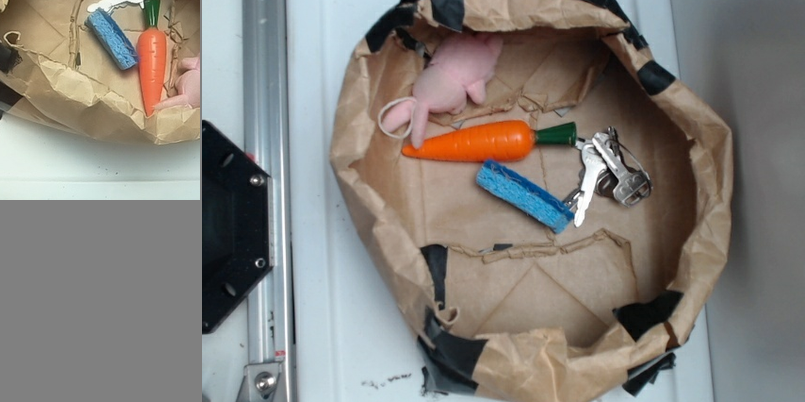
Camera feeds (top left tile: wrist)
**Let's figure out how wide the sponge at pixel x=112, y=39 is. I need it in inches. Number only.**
1.0

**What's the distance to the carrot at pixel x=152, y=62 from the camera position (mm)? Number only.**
285

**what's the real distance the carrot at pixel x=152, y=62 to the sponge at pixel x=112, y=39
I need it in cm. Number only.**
4.7

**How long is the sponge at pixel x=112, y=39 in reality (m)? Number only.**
0.073

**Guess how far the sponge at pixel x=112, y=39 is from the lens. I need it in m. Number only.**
0.283

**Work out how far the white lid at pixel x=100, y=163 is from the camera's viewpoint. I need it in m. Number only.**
0.296

